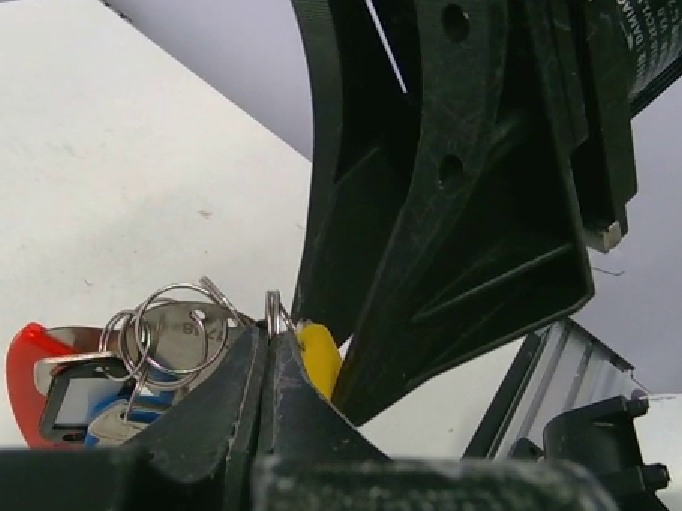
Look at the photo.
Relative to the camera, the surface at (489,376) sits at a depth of 57.5 centimetres.
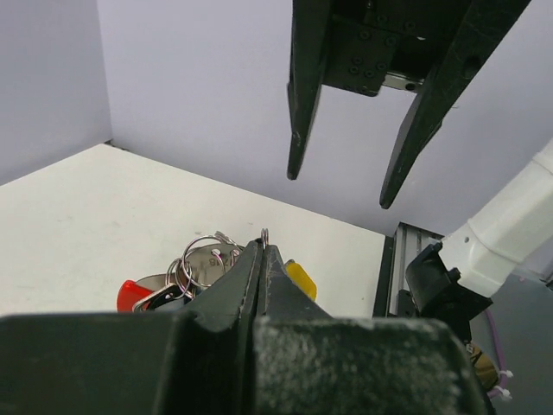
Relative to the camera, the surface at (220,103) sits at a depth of 72.9 centimetres.
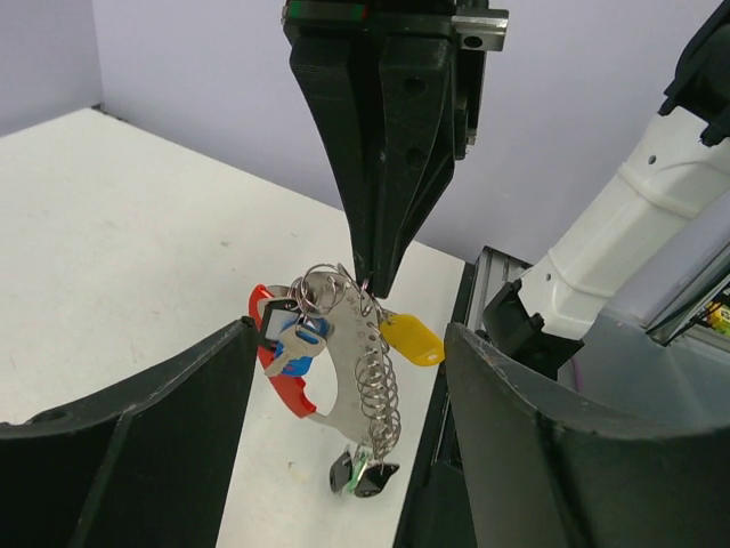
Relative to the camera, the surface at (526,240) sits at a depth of 72.5 centimetres.
